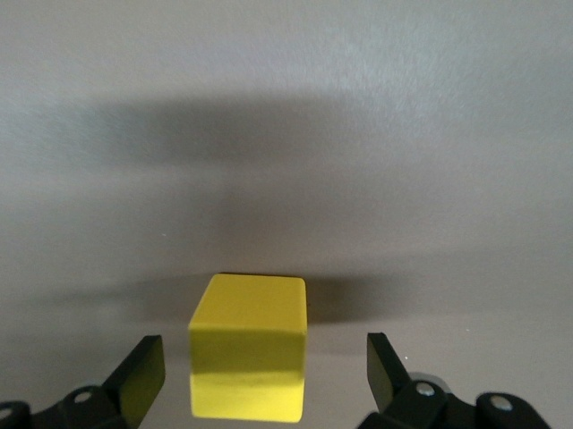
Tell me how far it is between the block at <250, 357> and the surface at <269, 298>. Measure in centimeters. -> About 3.0 cm.
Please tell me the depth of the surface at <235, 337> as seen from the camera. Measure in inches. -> Close to 5.8 in.
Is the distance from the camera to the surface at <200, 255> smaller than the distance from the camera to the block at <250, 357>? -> No
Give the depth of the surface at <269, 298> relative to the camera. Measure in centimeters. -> It's roughly 16.8 cm from the lens.
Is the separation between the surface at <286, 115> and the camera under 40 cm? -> Yes
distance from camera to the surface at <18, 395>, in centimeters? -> Around 21.9 cm.
